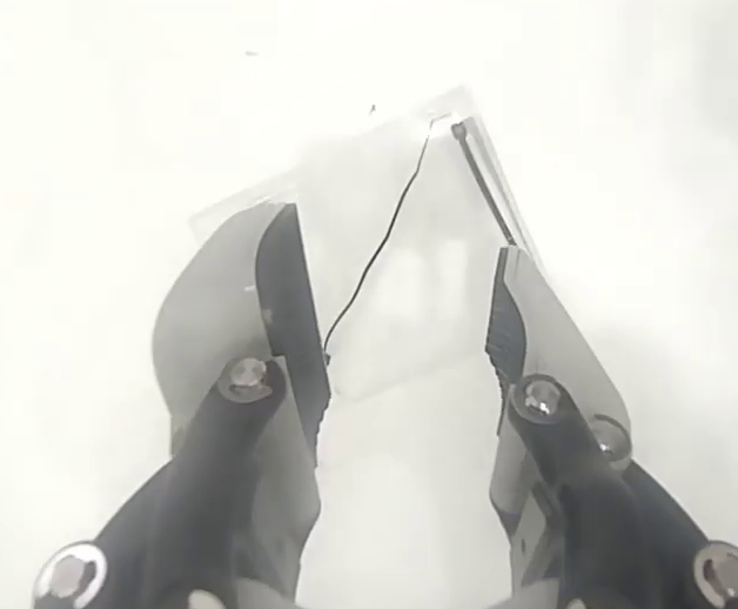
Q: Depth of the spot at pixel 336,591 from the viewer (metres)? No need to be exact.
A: 0.25 metres.
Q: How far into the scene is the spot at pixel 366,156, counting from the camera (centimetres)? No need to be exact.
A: 20 centimetres.
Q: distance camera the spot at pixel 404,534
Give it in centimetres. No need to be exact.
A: 24 centimetres.
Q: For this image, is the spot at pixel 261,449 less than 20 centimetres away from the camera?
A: Yep.
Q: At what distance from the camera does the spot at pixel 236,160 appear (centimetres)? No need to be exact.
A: 21 centimetres.
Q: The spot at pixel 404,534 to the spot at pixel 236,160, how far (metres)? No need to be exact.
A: 0.17 metres.
